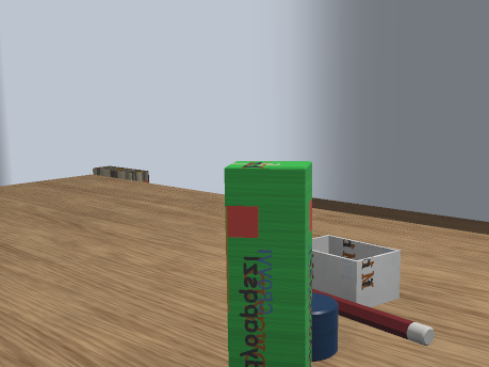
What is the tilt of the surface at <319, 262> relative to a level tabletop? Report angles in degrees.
90

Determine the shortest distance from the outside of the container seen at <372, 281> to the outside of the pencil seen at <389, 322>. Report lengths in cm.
0.5

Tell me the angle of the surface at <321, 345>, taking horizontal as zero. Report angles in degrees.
90

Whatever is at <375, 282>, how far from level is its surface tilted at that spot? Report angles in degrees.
90

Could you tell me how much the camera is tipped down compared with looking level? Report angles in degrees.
9

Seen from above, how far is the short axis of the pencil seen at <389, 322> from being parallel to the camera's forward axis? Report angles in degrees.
52

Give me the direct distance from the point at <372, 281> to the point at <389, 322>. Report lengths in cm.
5.2

